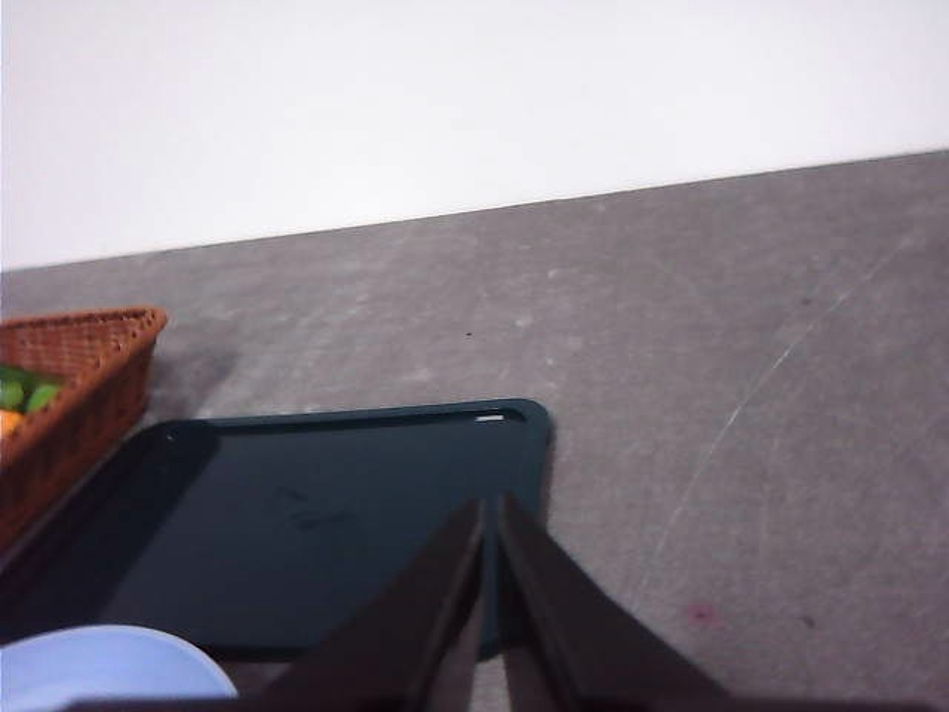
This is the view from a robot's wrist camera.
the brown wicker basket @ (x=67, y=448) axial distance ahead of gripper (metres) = 0.235
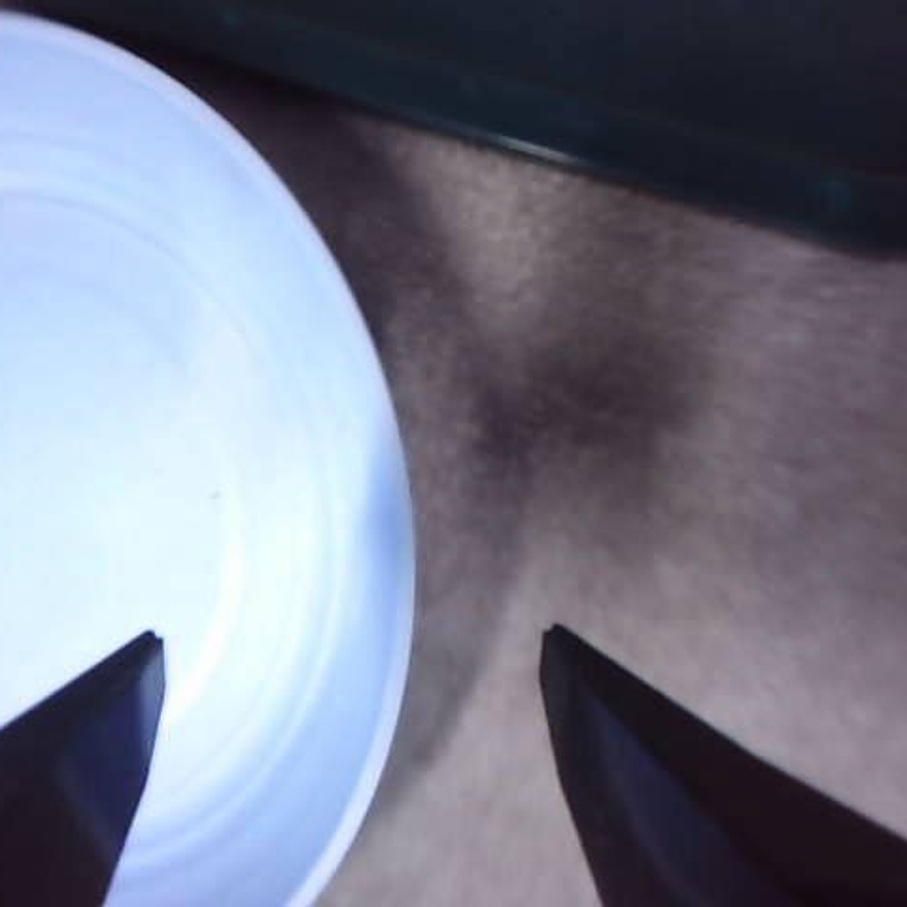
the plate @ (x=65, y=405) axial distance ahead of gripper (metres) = 0.075
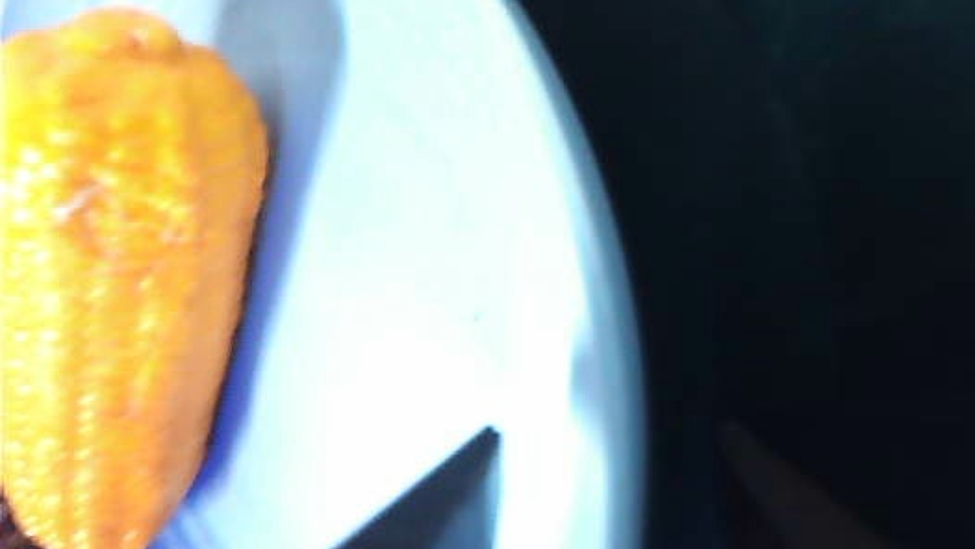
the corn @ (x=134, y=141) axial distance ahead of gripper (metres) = 0.027
